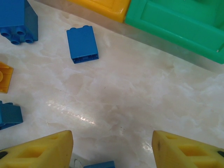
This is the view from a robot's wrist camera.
Prompt: In gripper-forward terms, how far away is the loose blue brick located at (x=83, y=44) from the tips? (Unit: centimetres) Reply in plain English.
Response: Estimated 9.7 cm.

Prompt: What left-right shift would put the TCP in line with the loose blue brick located at (x=83, y=44)? (Unit: centimetres) Reply in plain English.
Response: Should be 3.4 cm to the left.

